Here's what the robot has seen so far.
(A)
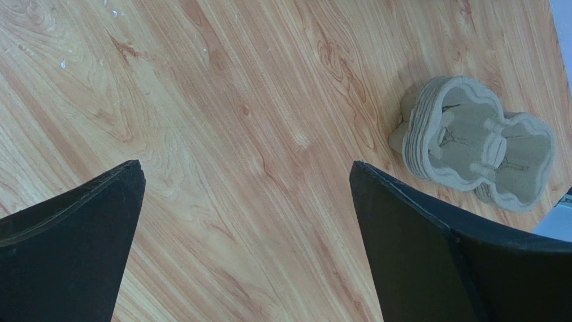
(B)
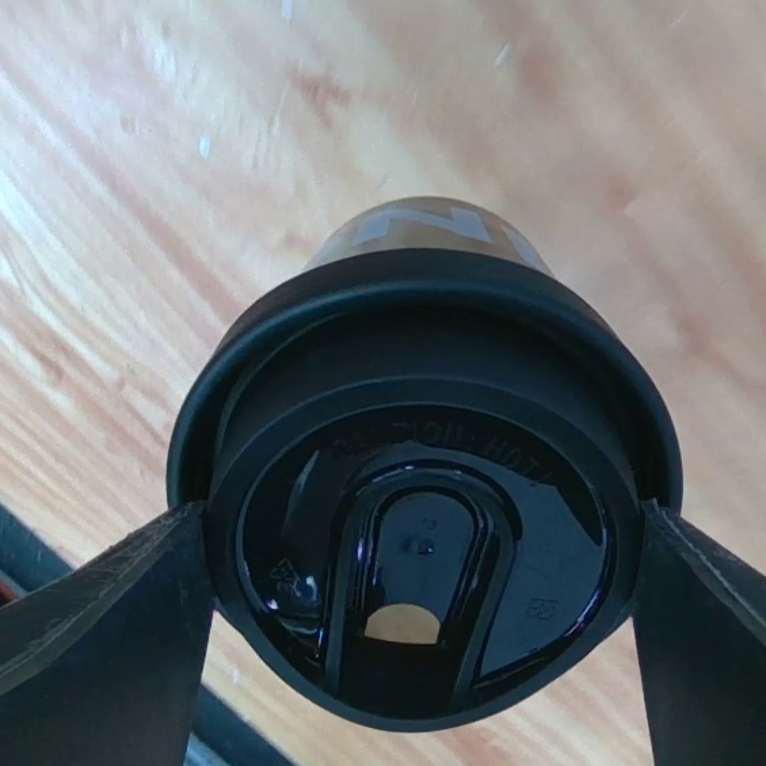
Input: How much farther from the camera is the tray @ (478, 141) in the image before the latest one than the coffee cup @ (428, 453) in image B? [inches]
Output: 9.4
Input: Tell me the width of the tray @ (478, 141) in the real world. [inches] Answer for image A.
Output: 4.1
